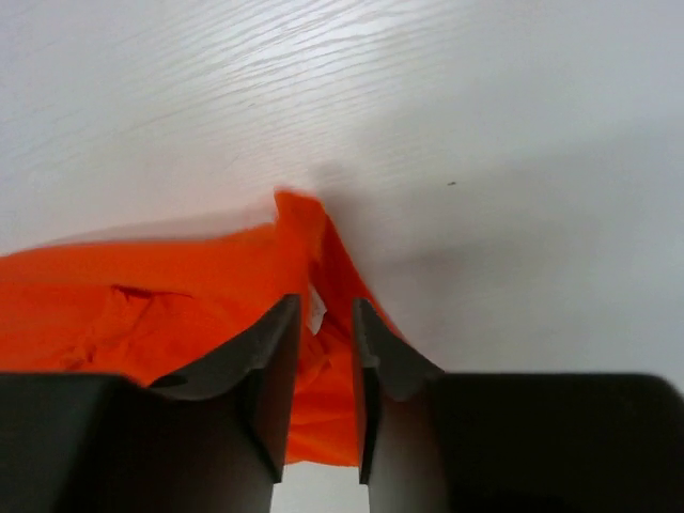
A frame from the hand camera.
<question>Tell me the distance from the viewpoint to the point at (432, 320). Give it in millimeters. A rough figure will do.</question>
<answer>260</answer>
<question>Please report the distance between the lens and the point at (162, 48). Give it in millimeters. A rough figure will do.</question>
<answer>230</answer>
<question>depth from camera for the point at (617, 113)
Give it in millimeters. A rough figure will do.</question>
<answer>209</answer>
